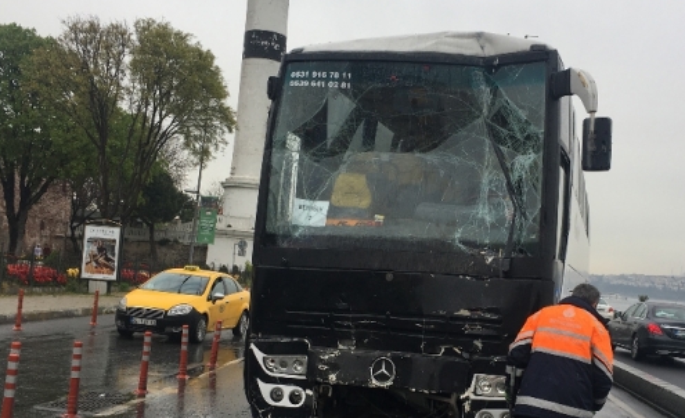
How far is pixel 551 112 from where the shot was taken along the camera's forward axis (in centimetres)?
680

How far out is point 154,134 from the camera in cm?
3627

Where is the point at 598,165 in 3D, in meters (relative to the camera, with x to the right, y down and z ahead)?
(2.13, -0.36, 7.00)

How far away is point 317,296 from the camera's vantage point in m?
6.73

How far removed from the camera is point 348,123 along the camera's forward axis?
7.09m

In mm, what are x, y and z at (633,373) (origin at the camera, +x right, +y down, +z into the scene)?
(5260, 2972, 15207)

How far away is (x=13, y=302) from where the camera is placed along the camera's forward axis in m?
25.6

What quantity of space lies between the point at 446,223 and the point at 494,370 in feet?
3.87

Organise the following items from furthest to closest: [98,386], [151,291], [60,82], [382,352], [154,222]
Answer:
1. [154,222]
2. [60,82]
3. [151,291]
4. [98,386]
5. [382,352]

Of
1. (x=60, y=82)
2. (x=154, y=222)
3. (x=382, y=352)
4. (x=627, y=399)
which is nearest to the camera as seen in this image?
(x=382, y=352)

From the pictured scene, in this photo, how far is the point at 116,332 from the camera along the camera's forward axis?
1983 cm

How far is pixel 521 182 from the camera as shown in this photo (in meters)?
6.68

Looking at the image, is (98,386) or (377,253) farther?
(98,386)

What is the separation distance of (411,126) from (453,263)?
1239mm

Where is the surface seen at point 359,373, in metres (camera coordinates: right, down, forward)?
(0.13, 1.25, 6.55)

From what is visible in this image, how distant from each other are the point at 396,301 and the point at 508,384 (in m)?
1.05

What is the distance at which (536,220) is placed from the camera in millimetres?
6557

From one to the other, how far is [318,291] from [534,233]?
1738mm

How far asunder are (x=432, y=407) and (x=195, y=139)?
32994mm

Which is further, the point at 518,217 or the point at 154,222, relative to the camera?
the point at 154,222

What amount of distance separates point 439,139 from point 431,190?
1.51 feet

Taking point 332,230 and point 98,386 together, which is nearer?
point 332,230

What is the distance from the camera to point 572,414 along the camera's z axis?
5382 mm
